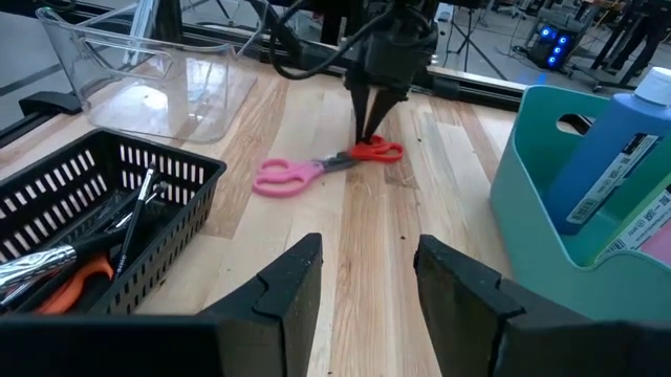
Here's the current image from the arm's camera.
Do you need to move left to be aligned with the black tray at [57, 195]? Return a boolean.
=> true
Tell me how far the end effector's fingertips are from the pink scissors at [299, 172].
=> 10.0 in
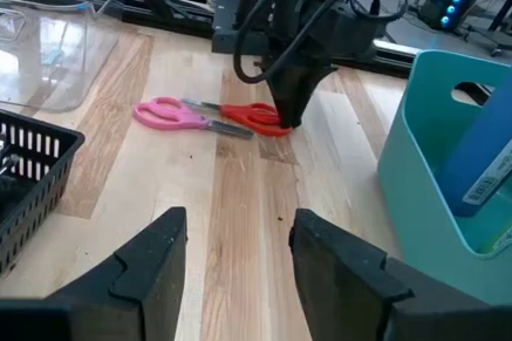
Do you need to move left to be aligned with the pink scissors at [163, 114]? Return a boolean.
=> true
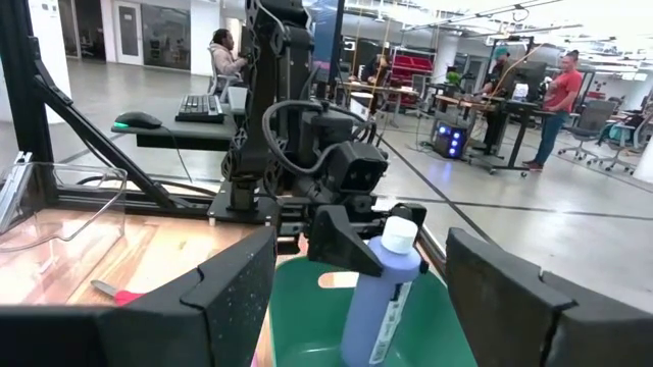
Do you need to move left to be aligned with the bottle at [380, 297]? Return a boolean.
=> false
